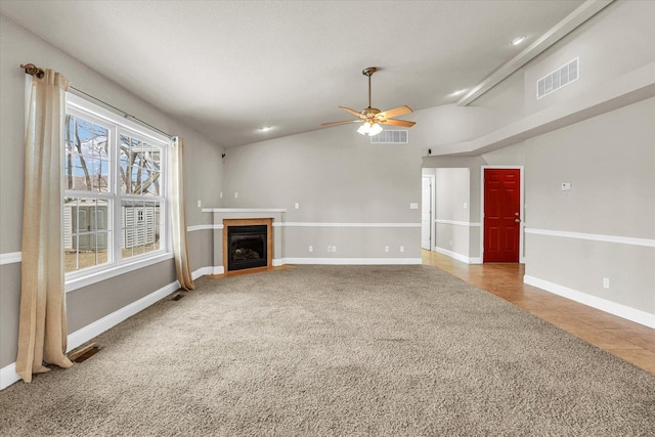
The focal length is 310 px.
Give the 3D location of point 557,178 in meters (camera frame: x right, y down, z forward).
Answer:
(3.26, -0.57, 4.34)

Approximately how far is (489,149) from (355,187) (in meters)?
2.71

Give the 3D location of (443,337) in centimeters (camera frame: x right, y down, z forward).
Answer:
(108, 110, 283)

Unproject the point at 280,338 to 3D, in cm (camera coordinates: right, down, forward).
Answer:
(-43, 110, 282)

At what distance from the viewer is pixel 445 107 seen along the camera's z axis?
6535 millimetres

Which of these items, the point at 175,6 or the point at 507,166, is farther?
the point at 507,166

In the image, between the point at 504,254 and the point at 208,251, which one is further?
the point at 504,254

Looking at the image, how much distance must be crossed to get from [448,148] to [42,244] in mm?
6365

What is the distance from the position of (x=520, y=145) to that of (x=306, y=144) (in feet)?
15.6

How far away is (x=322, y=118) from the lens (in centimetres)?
578

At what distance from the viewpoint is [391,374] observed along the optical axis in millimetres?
2182

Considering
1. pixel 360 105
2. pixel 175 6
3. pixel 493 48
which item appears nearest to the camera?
pixel 175 6

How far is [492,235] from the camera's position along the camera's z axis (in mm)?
6957

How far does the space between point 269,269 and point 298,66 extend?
151 inches

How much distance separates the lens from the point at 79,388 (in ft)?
6.60

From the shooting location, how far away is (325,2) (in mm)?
2475

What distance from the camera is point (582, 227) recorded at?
3.94 m

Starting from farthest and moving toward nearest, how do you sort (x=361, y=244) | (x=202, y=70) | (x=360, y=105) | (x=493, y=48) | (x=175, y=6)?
(x=361, y=244)
(x=360, y=105)
(x=493, y=48)
(x=202, y=70)
(x=175, y=6)

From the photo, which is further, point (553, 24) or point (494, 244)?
point (494, 244)

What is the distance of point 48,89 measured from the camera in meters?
2.22

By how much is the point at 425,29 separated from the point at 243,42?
188 centimetres

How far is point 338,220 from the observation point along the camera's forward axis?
6.65m

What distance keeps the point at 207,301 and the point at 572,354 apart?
385 cm
